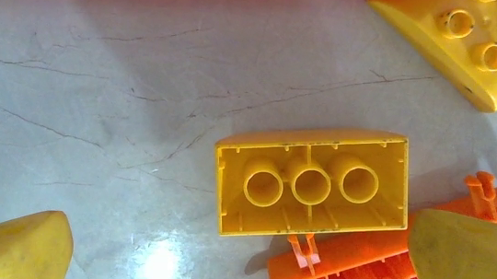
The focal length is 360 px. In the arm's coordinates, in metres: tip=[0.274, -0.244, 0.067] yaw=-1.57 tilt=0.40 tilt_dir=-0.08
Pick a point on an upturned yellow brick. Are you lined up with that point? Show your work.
Upturned yellow brick: at (312, 184)
Going straight down, the gripper lands at: (234, 192)
Offset right in the picture: about 0.027 m
Offset up in the picture: about 0.002 m
Picture right, in the arm's axes = (cos(yaw), sin(yaw)) = (cos(-1.57), sin(-1.57)) = (0.001, -1.000)
Picture up, in the arm's axes = (-sin(yaw), cos(yaw)) = (1.000, 0.001)
Move = offset right * picture right + offset up * picture up = 0.027 * (0.001, -1.000) + 0.002 * (1.000, 0.001) = (0.002, -0.027) m
Target = tip + move = (0.274, -0.244) + (0.002, -0.027) = (0.276, -0.271) m
Distance to move = sqrt(0.002^2 + (-0.027)^2) = 0.027 m
Lined up (within 0.02 m)? 0.027 >= 0.02, so no
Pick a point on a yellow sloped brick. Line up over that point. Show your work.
Yellow sloped brick: at (462, 38)
Going straight down, the gripper lands at: (234, 192)
Offset right in the picture: about 0.076 m
Offset up in the picture: about 0.052 m
Picture right, in the arm's axes = (cos(yaw), sin(yaw)) = (cos(-1.57), sin(-1.57)) = (0.001, -1.000)
Picture up, in the arm's axes = (-sin(yaw), cos(yaw)) = (1.000, 0.001)
Move = offset right * picture right + offset up * picture up = 0.076 * (0.001, -1.000) + 0.052 * (1.000, 0.001) = (0.052, -0.076) m
Target = tip + move = (0.274, -0.244) + (0.052, -0.076) = (0.326, -0.320) m
Distance to move = sqrt(0.052^2 + (-0.076)^2) = 0.092 m
Lined up before moving (within 0.02 m)? 0.092 >= 0.02, so no
